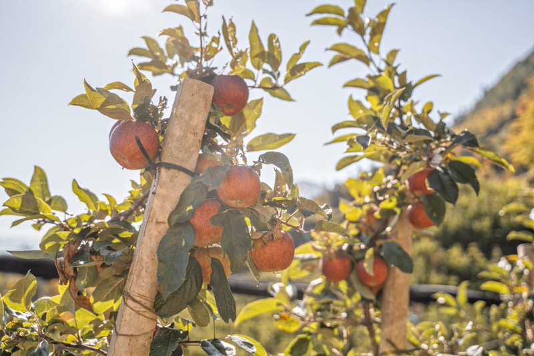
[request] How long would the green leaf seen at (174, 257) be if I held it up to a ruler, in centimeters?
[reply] Around 10.4 cm
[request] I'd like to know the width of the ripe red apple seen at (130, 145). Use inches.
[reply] Around 3.0 in
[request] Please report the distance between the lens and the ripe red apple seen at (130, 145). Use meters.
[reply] Around 0.811 m
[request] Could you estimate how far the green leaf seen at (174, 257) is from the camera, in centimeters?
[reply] Around 74.5 cm
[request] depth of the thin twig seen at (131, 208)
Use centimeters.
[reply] Around 91.0 cm
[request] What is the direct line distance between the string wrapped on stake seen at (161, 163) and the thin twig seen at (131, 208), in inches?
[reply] Around 5.4 in
